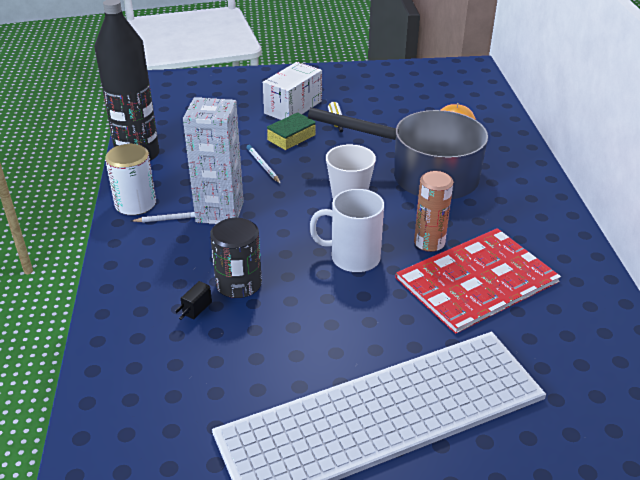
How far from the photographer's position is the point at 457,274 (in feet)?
4.064

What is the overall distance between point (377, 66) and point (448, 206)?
70.5cm

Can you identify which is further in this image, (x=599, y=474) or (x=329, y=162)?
(x=329, y=162)

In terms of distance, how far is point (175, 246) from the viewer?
1310mm

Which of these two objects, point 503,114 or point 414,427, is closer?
point 414,427

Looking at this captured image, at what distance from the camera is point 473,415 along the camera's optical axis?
1014 millimetres

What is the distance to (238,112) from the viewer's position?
167.2 cm

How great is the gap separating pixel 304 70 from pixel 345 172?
0.416 metres

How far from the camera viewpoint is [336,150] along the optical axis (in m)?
1.398

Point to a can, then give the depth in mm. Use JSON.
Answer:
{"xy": [433, 211], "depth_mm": 1244}

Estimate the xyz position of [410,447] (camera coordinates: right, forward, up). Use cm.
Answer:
(11.6, 97.8, -26.5)

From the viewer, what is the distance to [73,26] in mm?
3897

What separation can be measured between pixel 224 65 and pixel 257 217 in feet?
7.666

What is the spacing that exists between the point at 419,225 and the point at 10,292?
5.089 feet

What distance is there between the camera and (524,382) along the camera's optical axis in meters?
1.059

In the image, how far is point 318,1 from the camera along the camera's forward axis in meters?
4.167

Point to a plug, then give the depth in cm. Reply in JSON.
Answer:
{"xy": [195, 300], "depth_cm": 115.4}

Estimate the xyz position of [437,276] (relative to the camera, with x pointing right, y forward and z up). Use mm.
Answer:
(189, 1235, -59)

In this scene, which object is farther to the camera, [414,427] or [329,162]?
[329,162]
